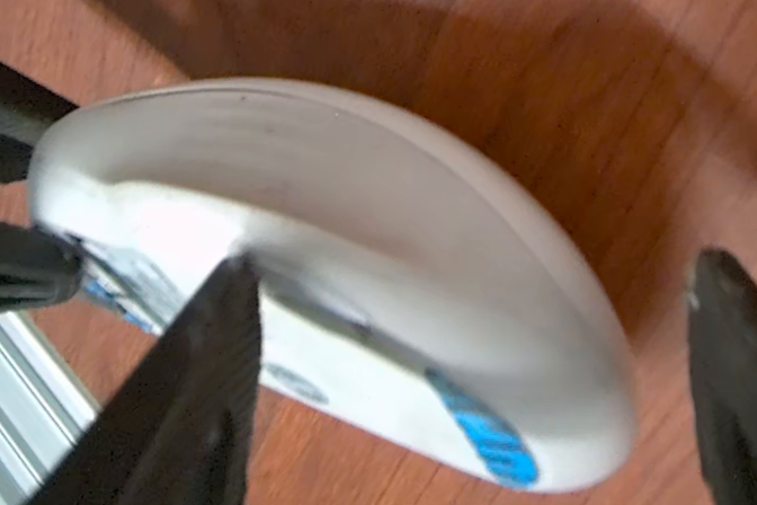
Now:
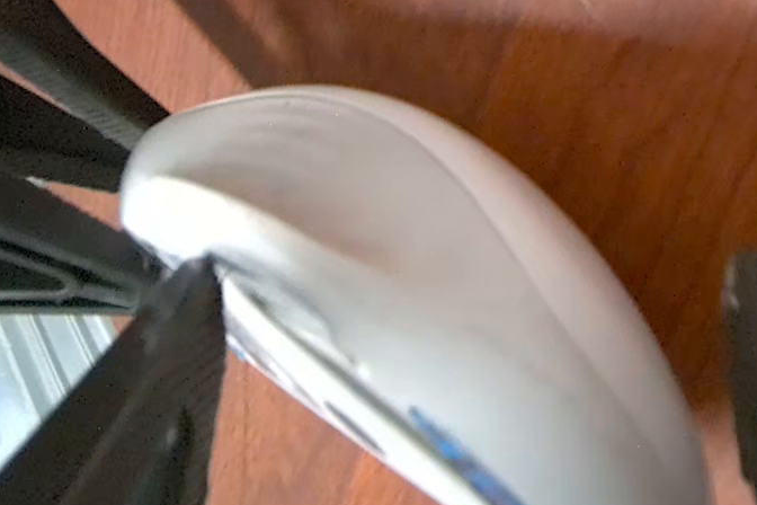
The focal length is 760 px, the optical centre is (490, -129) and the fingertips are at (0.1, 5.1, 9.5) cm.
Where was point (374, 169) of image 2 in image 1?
[370, 166]
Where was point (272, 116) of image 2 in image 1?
[227, 111]
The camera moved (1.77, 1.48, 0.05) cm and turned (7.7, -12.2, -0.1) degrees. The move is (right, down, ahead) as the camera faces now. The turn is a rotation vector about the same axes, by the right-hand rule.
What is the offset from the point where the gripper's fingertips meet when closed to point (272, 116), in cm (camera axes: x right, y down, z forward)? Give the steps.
Same point in image 1: (227, 111)
Lens distortion: small
Corrected for the turn = (227, 111) rotated by (-7.7, 12.2, 0.1) degrees = (389, 214)
Disparity in x = 389 - 272 = 117 px
Pixels from centre = 389 - 490 = -101 px
Depth = (focal length * move right - pixels from centre * move ahead) / disparity = (760 * 1.77 - (-101) * 0.05) / 117 = (1345.2 - (-5.05)) / 117 = 1350.25 / 117 = 11.5 cm
Right of the camera ~ -3.3 cm
Down from the camera ~ 3.5 cm
From the fingertips = (right, down, depth) - fingertips = (-3.3, 3.5, 11.5) - (0.1, 5.1, 9.5) = (-3.4, -1.6, 2.0) cm
Is that point where the fingertips would close? no
